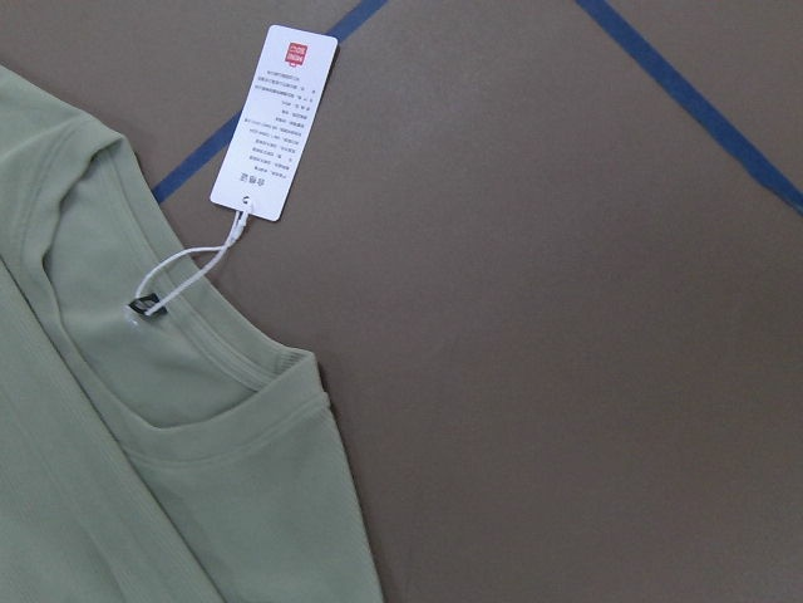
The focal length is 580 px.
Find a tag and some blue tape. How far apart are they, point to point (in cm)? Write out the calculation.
Tag: at (264, 156), depth ≈ 29.8 cm
Blue tape: at (609, 19), depth ≈ 27.5 cm
Difference across the image ≈ 18.0 cm
Depth difference = 29.8 − 27.5 = 2.3 cm
Distance = √(difference across the image² + depth difference²) = √(18.0² + 2.3²) = 18.1 cm
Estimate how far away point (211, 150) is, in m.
0.304
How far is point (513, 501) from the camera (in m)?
0.258
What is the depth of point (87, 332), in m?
0.307
